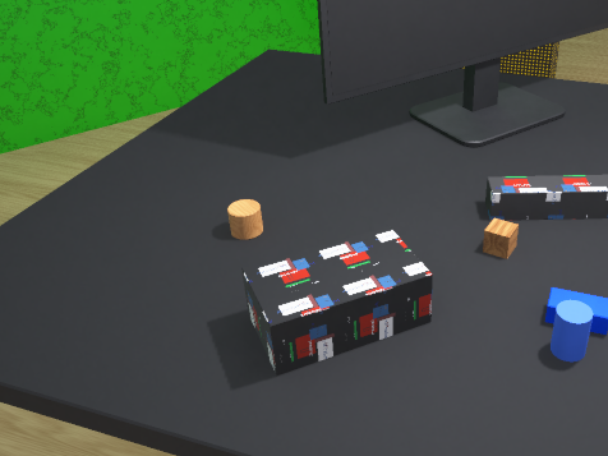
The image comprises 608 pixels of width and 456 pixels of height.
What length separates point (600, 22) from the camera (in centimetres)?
107.4

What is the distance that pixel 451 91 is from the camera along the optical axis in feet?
3.73

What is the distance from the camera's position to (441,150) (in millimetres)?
951

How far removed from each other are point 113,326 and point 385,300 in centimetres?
27.8

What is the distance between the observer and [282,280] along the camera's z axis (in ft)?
2.04

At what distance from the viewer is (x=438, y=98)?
108.8 cm

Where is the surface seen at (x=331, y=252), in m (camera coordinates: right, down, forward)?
(0.028, 0.024, 0.653)

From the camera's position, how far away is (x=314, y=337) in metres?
0.60

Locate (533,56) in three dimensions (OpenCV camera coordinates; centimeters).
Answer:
(99.1, -74.4, 270.0)

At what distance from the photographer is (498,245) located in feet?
2.34

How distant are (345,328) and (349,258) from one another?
0.240 feet

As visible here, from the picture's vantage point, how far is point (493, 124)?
0.99 m

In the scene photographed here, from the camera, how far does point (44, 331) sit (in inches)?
27.14

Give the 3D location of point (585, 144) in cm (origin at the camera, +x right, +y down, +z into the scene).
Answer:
(42.3, -12.5, 93.1)

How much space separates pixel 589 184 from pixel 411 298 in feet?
1.02
